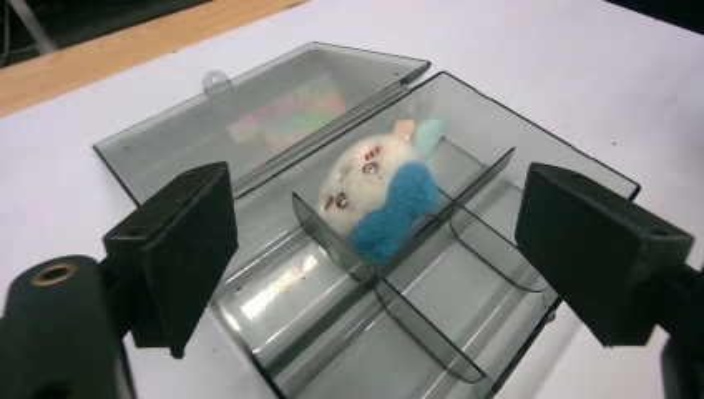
> Please compare the spot at x=565, y=54 and the spot at x=606, y=376 and say which is nearer to the camera. Use a full sentence.
Weighing the spot at x=565, y=54 against the spot at x=606, y=376 for camera distance, the nearer is the spot at x=606, y=376.
> Please compare the spot at x=53, y=49 and the plush toy located at x=382, y=193 and say which is nearer to the camera. Use a full sentence.
Weighing the spot at x=53, y=49 against the plush toy located at x=382, y=193 for camera distance, the nearer is the plush toy located at x=382, y=193.
> Please compare the spot at x=314, y=40 and the spot at x=342, y=130 and say which is nearer to the camera. Use a full sentence.
Weighing the spot at x=314, y=40 against the spot at x=342, y=130 for camera distance, the nearer is the spot at x=342, y=130.
> Please compare the spot at x=170, y=30 and the spot at x=342, y=178 and say which is nearer to the camera. Use a full sentence.
Weighing the spot at x=170, y=30 against the spot at x=342, y=178 for camera distance, the nearer is the spot at x=342, y=178.
